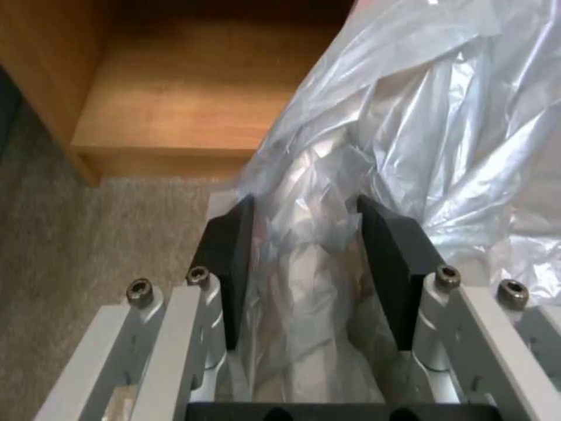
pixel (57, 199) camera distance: 398 mm.
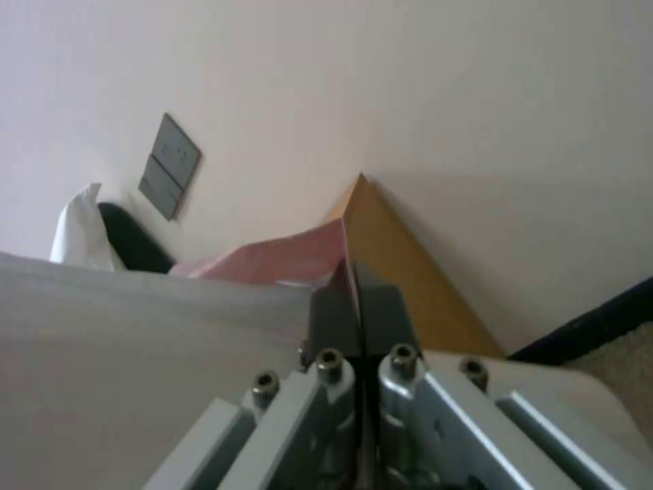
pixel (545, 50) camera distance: 420 mm.
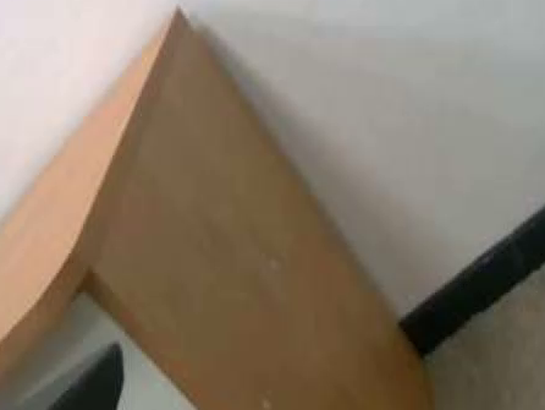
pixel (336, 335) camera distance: 561 mm.
